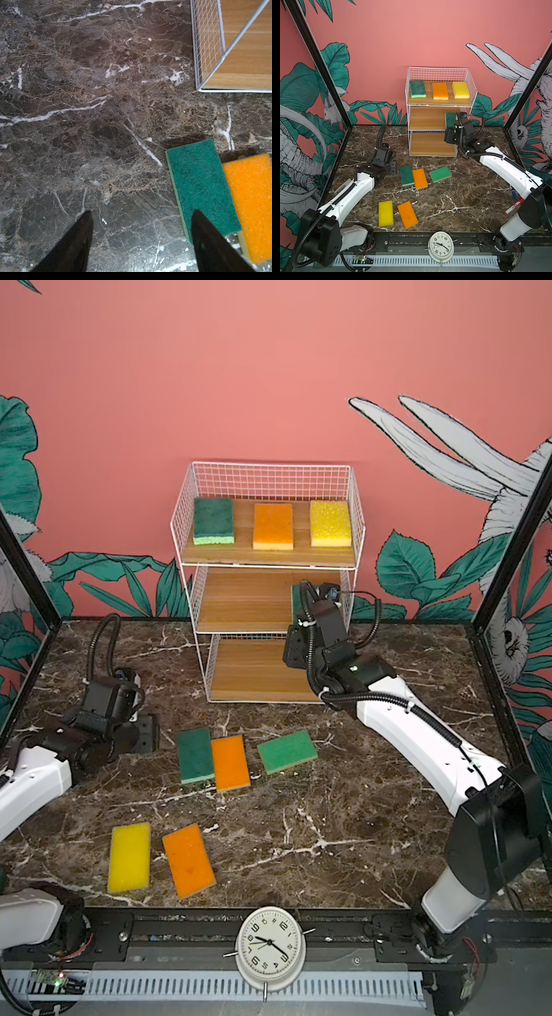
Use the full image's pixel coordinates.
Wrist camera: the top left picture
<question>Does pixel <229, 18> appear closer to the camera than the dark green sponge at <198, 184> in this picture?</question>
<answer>No.</answer>
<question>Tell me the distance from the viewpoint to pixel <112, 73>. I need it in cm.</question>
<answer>26.4 cm, roughly.</answer>
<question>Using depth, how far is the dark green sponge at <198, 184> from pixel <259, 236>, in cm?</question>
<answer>That's roughly 9.4 cm.</answer>
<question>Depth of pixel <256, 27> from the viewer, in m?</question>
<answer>The depth is 0.260 m.</answer>
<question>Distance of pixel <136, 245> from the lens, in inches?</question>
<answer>8.3 in, roughly.</answer>
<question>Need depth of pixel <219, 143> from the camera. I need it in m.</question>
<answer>Roughly 0.237 m.</answer>
